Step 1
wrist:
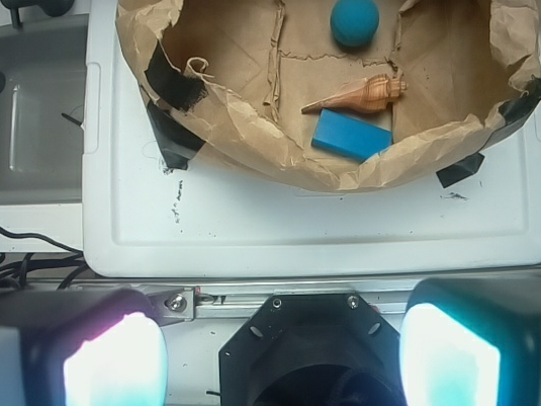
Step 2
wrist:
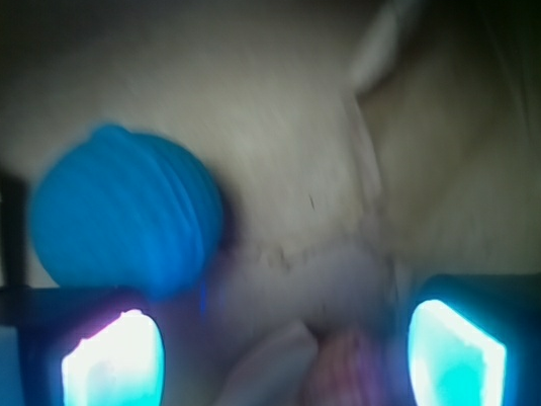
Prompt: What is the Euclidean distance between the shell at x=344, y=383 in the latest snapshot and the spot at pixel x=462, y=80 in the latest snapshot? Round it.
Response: 3 inches

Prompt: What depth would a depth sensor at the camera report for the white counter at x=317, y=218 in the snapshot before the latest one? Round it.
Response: 11 inches

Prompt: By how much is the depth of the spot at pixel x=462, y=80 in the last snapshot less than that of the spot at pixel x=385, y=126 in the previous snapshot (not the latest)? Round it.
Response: 8 inches

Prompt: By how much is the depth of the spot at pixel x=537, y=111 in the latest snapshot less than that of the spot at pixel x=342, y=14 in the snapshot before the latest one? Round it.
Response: 7 inches

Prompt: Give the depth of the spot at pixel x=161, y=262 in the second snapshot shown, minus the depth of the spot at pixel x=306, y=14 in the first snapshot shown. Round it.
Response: -9 inches

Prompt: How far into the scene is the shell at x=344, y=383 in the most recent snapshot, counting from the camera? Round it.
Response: 3 inches

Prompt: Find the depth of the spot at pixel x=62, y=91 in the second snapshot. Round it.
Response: 4 inches

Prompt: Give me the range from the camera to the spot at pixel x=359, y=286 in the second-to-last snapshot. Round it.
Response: 11 inches

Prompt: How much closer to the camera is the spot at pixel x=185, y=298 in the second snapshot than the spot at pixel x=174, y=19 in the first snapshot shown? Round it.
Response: 3 inches

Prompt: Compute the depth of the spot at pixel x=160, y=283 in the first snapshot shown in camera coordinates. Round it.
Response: 11 inches

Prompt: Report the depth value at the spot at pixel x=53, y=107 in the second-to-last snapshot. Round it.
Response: 14 inches

